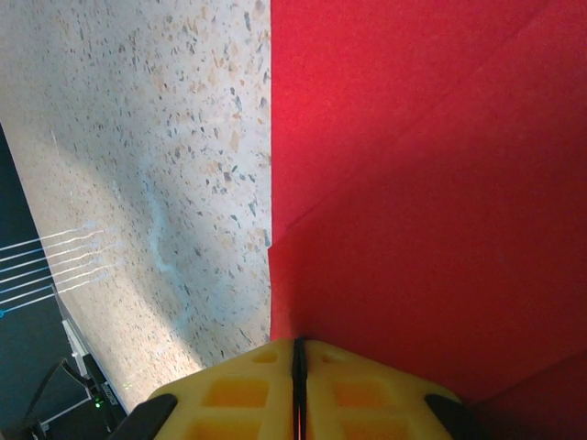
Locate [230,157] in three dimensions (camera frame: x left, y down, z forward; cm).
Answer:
(1.7, -1.8, 9.5)

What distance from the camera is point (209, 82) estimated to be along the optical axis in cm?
9.2

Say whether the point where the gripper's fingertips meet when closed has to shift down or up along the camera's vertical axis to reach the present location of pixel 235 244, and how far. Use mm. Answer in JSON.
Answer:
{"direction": "up", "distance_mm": 29}

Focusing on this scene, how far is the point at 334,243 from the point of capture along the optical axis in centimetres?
7.4

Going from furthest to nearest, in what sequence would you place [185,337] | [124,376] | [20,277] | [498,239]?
1. [20,277]
2. [124,376]
3. [185,337]
4. [498,239]

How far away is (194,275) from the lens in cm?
13.7

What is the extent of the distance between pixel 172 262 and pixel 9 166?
57.3cm

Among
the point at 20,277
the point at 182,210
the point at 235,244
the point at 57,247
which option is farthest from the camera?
the point at 20,277

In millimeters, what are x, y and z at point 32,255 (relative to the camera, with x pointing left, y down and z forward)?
(448, 54, 607)

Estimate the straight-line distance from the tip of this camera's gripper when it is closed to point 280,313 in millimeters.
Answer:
12

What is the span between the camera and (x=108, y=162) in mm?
177

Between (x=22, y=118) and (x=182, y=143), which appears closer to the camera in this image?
(x=182, y=143)

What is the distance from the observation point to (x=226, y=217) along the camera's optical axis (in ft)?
0.347

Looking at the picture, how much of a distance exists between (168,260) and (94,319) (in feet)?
0.937

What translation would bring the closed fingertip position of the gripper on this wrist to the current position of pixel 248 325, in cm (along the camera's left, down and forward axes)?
(1.7, -0.2, 2.3)

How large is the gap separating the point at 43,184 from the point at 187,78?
1.134 ft

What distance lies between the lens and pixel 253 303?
109 mm

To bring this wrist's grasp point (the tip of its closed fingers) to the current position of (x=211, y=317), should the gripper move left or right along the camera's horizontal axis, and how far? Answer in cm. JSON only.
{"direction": "left", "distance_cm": 3.3}

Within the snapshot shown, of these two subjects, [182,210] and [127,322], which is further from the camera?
[127,322]

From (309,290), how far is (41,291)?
2.367 feet

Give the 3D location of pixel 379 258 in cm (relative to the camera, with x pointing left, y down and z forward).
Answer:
(-1.6, 0.7, 6.6)

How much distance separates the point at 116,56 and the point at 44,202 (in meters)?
0.340

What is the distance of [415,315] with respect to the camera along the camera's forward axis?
0.064 meters

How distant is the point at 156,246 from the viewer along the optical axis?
0.523 feet

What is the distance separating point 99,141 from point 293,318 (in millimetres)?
146

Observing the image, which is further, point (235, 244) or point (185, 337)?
point (185, 337)

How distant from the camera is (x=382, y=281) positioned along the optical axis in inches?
2.65
